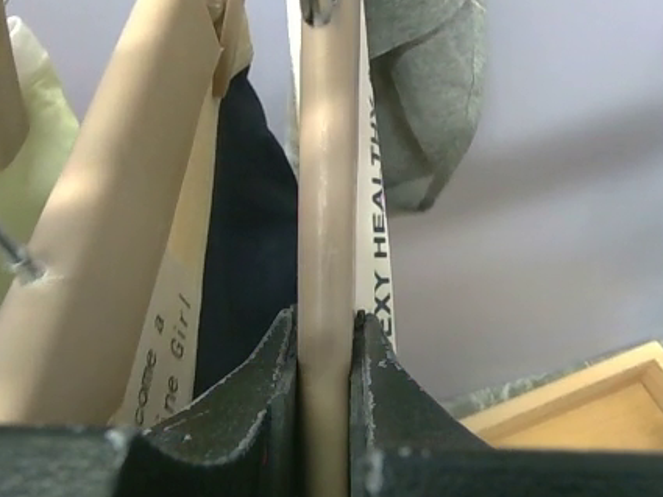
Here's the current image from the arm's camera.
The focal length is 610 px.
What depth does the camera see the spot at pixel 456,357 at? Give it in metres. Roughly 0.545 metres from the viewpoint.
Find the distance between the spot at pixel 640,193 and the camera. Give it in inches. Depth: 17.2 inches.
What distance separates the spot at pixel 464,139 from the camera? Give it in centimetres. 34.3 centimetres or so.
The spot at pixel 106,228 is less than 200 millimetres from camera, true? yes
